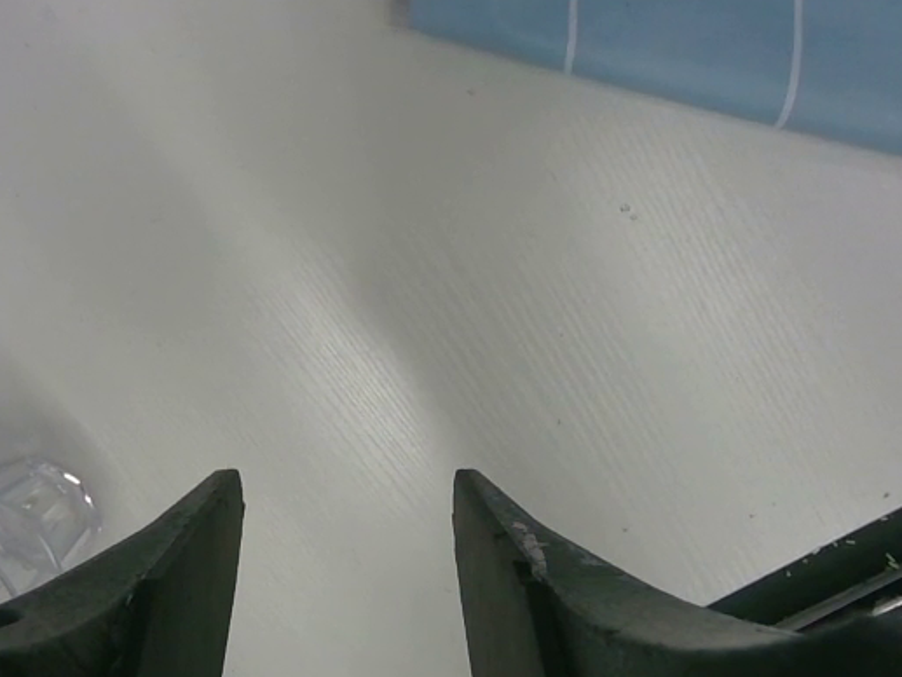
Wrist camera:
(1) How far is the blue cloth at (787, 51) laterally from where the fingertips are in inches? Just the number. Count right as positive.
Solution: 6.9
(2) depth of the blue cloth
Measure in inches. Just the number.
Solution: 10.4
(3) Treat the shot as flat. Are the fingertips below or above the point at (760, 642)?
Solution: above
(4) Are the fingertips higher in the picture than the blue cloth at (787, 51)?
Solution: no
